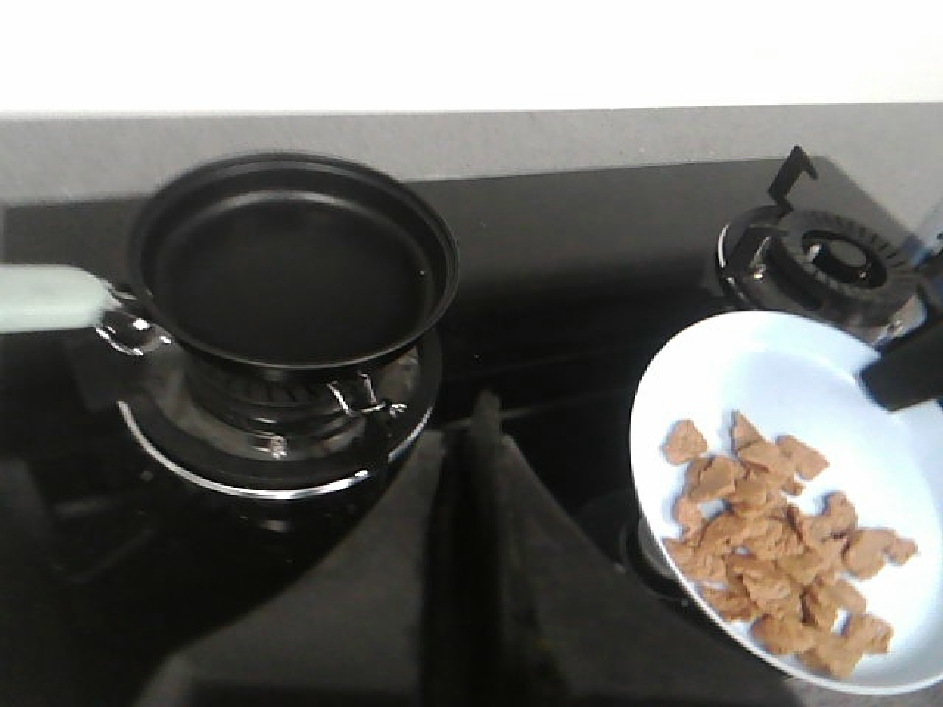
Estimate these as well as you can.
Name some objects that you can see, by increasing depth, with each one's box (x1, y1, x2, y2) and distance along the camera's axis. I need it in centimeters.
- black gas stove: [0, 159, 911, 707], 8.3 cm
- brown meat piece: [799, 633, 863, 679], 29.6 cm
- brown meat piece: [751, 616, 816, 655], 29.8 cm
- brown meat piece: [844, 614, 894, 654], 30.6 cm
- brown meat piece: [700, 586, 759, 622], 30.6 cm
- brown meat piece: [802, 582, 841, 630], 31.0 cm
- brown meat piece: [663, 538, 726, 582], 31.5 cm
- brown meat piece: [832, 579, 866, 614], 31.9 cm
- brown meat piece: [777, 549, 827, 586], 32.0 cm
- brown meat piece: [700, 511, 750, 555], 32.3 cm
- brown meat piece: [673, 495, 706, 539], 32.8 cm
- brown meat piece: [843, 529, 896, 579], 33.4 cm
- brown meat piece: [886, 536, 918, 564], 33.7 cm
- brown meat piece: [688, 455, 741, 504], 33.9 cm
- brown meat piece: [662, 420, 707, 465], 34.9 cm
- brown meat piece: [738, 440, 794, 486], 35.2 cm
- brown meat piece: [731, 411, 765, 452], 36.3 cm
- brown meat piece: [777, 435, 828, 480], 36.3 cm
- black frying pan: [0, 153, 458, 380], 39.7 cm

